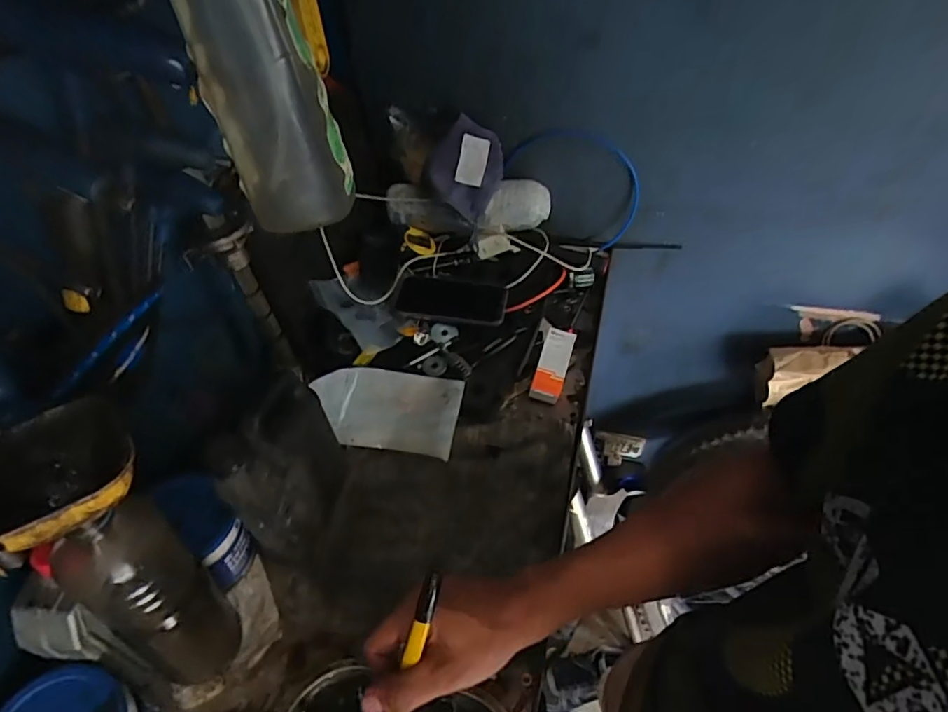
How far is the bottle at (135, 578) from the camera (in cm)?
46.7
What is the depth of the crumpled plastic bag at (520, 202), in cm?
87.0
